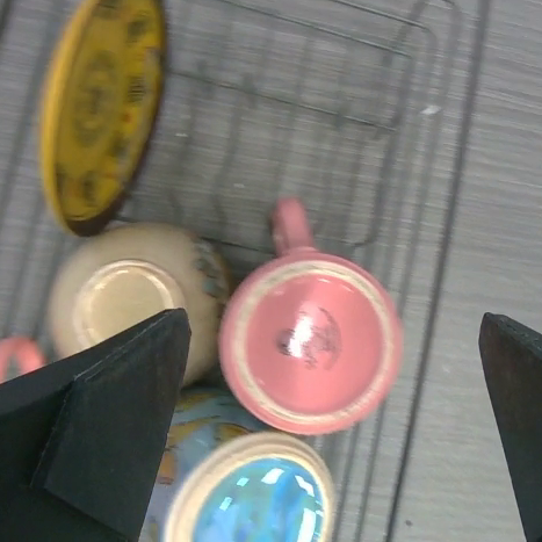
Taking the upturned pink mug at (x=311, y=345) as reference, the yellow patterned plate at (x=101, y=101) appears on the left side in the photo.
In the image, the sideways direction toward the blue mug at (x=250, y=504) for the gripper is left.
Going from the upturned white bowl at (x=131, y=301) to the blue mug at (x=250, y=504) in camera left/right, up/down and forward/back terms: 7.3 cm right, 8.7 cm down and 4.9 cm back.
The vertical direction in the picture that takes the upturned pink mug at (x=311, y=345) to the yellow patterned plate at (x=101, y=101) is up.
